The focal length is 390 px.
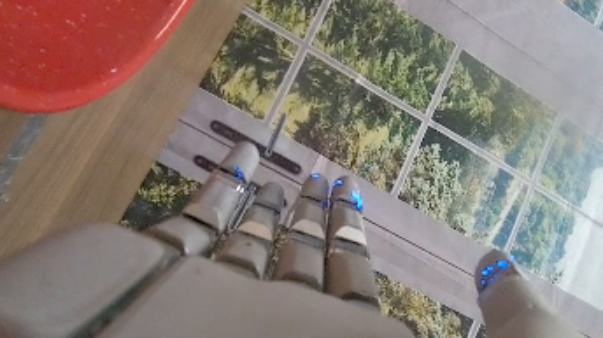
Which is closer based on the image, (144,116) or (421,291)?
(144,116)

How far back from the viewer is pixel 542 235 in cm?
56.0

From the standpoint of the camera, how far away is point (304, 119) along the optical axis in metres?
0.54

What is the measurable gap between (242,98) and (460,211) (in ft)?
1.12

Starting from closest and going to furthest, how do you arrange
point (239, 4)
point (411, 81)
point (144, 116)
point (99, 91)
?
point (99, 91) < point (144, 116) < point (239, 4) < point (411, 81)

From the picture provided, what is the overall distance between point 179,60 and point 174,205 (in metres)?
0.18

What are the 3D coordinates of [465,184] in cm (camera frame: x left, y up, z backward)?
(-24.6, -2.2, -55.5)

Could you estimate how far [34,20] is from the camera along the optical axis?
0.17 metres

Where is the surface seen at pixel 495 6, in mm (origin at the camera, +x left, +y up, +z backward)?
(-299, 231, -575)

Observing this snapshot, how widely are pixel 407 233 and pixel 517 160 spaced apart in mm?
207

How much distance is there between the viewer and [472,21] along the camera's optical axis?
0.57 m

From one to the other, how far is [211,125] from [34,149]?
10.49 inches

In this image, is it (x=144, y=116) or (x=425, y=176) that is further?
(x=425, y=176)

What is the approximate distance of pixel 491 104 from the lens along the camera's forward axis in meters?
0.56

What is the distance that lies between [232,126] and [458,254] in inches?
14.19

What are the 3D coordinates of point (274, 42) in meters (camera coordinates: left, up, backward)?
(0.032, 0.154, -0.543)

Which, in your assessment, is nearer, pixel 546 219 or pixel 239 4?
pixel 239 4

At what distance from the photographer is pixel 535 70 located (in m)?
0.57

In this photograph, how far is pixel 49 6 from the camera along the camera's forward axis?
0.18 m

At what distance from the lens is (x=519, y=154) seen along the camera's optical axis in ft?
1.85

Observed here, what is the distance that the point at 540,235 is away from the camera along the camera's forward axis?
0.56 metres

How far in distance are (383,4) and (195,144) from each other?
31.6cm

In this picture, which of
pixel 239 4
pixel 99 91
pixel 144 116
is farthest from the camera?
pixel 239 4
